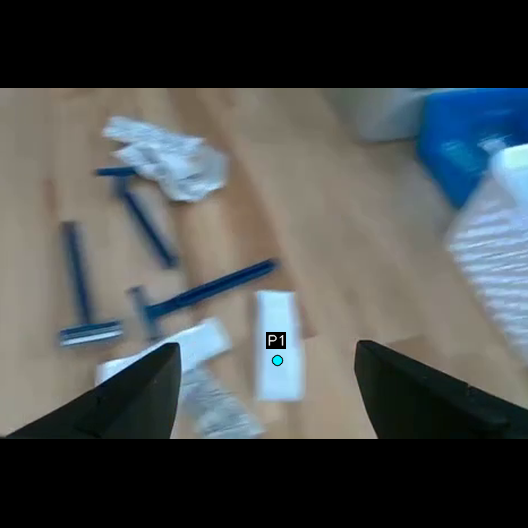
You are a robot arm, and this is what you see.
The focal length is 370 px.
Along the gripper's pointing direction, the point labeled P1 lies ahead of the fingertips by thirteen centimetres.
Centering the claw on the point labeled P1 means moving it two centimetres to the right and eight centimetres down.
